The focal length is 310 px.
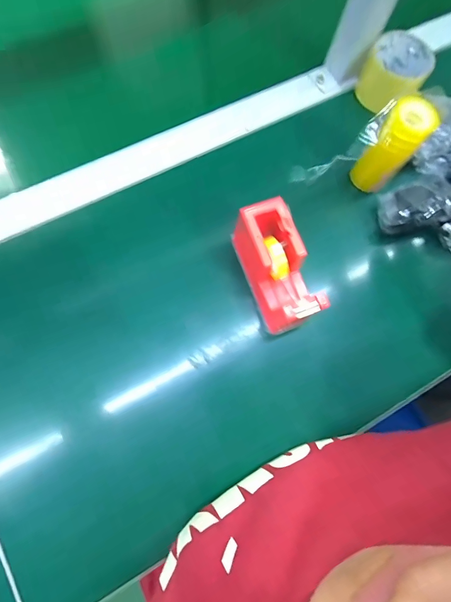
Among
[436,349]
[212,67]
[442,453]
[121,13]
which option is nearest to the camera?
[442,453]

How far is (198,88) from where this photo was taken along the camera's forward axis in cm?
76.2

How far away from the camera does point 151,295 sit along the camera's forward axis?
484 mm

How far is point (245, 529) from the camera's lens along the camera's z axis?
0.235 metres

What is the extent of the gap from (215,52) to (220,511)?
0.903m

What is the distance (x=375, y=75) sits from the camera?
421mm

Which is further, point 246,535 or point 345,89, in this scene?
point 345,89

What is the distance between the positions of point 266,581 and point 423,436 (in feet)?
0.609

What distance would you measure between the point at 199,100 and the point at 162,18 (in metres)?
0.166

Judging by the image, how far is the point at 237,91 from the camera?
782mm

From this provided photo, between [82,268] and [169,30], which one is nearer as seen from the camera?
[82,268]

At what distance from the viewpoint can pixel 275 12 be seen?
2.125ft

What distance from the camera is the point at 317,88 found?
18.89 inches

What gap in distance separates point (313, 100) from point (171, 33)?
0.418m

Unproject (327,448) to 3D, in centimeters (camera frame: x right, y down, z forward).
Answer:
(9.4, 13.6, 28.5)

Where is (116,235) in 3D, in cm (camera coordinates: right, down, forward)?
(-15.9, -9.6, 45.4)

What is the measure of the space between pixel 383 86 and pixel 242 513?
51.5 cm

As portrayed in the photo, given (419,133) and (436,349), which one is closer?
(419,133)

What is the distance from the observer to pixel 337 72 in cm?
46.4

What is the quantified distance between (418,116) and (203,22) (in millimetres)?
610

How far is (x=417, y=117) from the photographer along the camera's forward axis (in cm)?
34.6

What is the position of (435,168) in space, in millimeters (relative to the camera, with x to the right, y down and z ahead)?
(285, -179, 429)

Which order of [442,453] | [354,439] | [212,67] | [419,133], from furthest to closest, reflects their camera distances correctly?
[212,67]
[419,133]
[354,439]
[442,453]
